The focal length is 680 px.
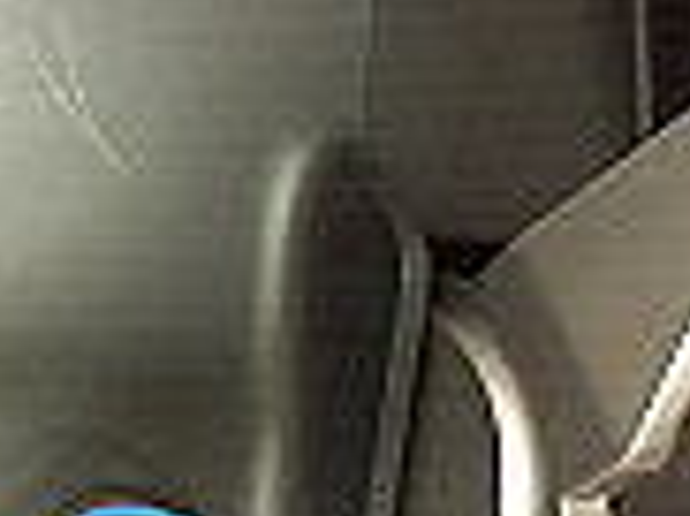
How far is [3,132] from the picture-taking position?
0.21 m

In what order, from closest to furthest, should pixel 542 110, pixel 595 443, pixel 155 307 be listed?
pixel 595 443
pixel 155 307
pixel 542 110

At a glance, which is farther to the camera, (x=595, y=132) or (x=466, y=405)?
(x=595, y=132)

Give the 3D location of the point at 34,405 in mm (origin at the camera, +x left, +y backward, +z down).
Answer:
(108, -221, 51)

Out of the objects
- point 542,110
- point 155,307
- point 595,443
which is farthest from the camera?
point 542,110

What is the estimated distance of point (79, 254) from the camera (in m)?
0.23

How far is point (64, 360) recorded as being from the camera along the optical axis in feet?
0.74

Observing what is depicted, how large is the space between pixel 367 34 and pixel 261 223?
3.43 inches

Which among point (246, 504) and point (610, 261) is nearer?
point (610, 261)

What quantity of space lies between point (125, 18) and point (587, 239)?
0.552ft

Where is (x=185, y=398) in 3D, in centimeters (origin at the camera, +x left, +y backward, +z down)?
(6.0, -25.0, 5.3)

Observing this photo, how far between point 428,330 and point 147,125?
0.12 metres

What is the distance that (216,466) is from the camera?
25.6 centimetres

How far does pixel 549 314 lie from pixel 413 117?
150 mm

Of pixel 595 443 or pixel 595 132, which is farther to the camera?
pixel 595 132

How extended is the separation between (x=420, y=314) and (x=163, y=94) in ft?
0.40

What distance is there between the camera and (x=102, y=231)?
0.23 meters

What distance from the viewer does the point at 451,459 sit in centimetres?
23.1

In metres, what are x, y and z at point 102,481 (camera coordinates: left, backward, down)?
(0.088, -0.234, 0.082)

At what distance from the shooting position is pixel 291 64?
0.27m

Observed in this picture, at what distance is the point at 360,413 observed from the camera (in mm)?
244

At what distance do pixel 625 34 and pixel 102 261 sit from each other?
308 millimetres

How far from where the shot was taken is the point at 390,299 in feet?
0.79
